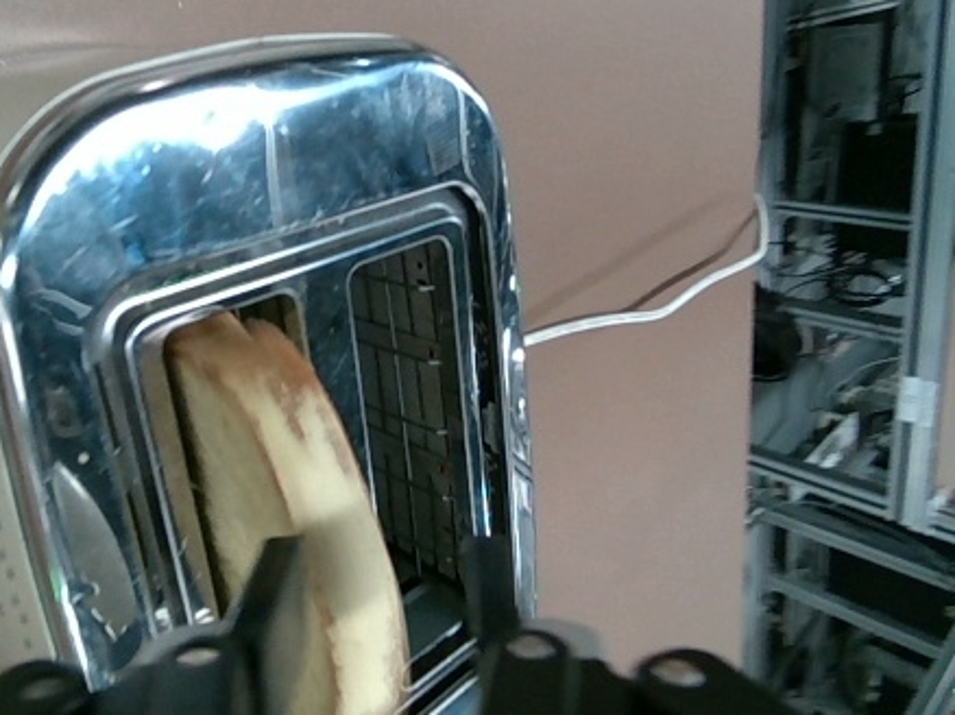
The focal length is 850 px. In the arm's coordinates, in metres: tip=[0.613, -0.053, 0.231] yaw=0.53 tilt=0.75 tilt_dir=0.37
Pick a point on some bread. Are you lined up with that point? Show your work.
Bread: at (288, 511)
Where the gripper would land if lowered straight down: (290, 517)
Gap right in the picture: about 0.000 m
Gap up in the picture: about 0.001 m
Picture right, in the arm's axes = (cos(yaw), sin(yaw)) = (cos(0.53), sin(0.53)) = (0.863, 0.506)
Picture up, in the arm's axes = (-sin(yaw), cos(yaw)) = (-0.506, 0.863)
Move = gap right * picture right + gap up * picture up = 0.000 * (0.863, 0.506) + 0.001 * (-0.506, 0.863) = (-0.001, 0.001) m
New position = tip + move = (0.613, -0.053) + (-0.001, 0.001) = (0.612, -0.052) m
Length of the move = sqrt((-0.001)^2 + 0.001^2) = 0.001 m
Lined up (within 0.02 m)? 0.001 < 0.02, so yes
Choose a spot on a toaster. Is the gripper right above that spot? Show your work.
Toaster: at (223, 201)
Where the gripper would land if lowered straight down: (290, 517)
Gap right in the picture: about -0.002 m
Gap up in the picture: about 0.070 m
Picture right, in the arm's axes = (cos(yaw), sin(yaw)) = (cos(0.53), sin(0.53)) = (0.863, 0.506)
Picture up, in the arm's axes = (-sin(yaw), cos(yaw)) = (-0.506, 0.863)
Move = gap right * picture right + gap up * picture up = -0.002 * (0.863, 0.506) + 0.070 * (-0.506, 0.863) = (-0.037, 0.059) m
New position = tip + move = (0.613, -0.053) + (-0.037, 0.059) = (0.576, 0.006) m
Length of the move = sqrt((-0.037)^2 + 0.059^2) = 0.070 m
Lined up (within 0.02 m)? 0.070 >= 0.02, so no
